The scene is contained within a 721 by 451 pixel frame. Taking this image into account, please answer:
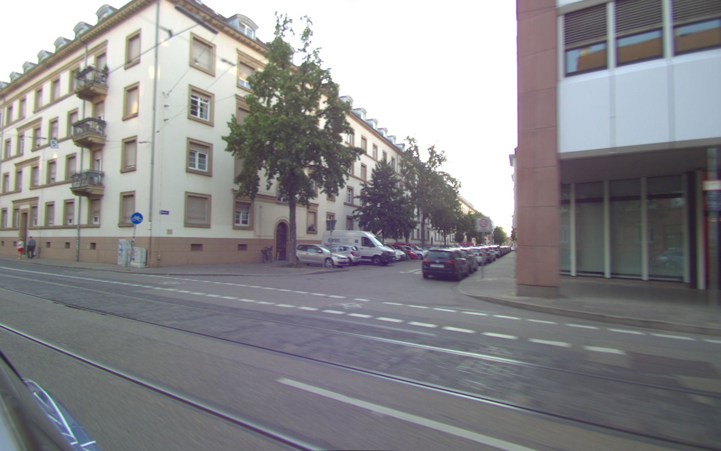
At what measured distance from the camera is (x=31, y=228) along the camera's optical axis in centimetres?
3027

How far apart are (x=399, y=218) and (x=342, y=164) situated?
48.0 ft

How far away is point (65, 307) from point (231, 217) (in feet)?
55.0

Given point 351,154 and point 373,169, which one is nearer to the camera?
point 351,154

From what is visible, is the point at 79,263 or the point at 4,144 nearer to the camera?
the point at 79,263

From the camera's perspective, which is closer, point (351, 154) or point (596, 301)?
point (596, 301)

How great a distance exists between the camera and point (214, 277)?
17.1 m

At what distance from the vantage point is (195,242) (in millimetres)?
22685

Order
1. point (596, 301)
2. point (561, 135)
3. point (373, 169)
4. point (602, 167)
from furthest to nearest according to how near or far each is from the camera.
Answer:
point (373, 169) → point (602, 167) → point (561, 135) → point (596, 301)

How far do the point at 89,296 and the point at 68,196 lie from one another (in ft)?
72.5

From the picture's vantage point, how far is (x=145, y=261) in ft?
68.3

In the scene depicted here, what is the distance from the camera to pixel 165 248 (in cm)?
2110

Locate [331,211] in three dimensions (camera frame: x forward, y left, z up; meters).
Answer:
(35.85, 2.29, 1.17)

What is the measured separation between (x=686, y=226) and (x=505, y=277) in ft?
22.3

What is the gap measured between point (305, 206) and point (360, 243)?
5011 mm

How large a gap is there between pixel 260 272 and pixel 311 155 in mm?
6506

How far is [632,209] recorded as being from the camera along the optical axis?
1335cm

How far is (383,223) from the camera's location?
36.2 metres

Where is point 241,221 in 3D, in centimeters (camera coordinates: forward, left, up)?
(2601, 789, 21)

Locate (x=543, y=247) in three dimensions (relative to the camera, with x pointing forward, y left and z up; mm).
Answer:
(10344, -5212, -628)

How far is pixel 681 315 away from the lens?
801 centimetres

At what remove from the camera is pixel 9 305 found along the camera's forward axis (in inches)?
330

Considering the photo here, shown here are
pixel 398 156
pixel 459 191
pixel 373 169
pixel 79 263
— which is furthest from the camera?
pixel 398 156
